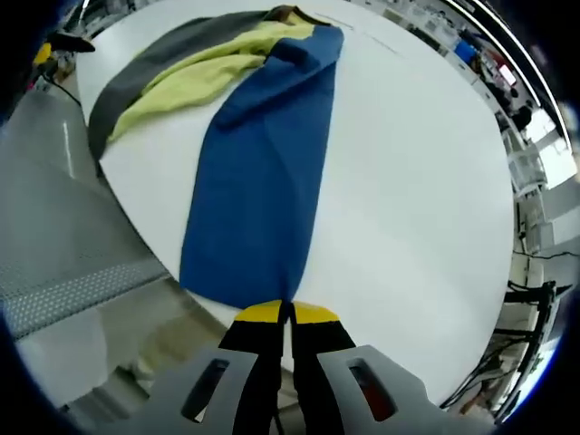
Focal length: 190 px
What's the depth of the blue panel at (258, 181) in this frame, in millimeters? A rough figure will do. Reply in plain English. I'd say 142 mm.
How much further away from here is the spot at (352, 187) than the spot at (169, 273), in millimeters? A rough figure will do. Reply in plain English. My estimate is 32 mm.
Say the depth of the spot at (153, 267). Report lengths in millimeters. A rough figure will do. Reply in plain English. 126 mm or so.
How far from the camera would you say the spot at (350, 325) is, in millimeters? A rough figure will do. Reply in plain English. That's 126 mm.
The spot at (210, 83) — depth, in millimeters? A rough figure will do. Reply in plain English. Estimated at 143 mm.
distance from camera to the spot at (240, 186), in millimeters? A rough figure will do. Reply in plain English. 139 mm from the camera.
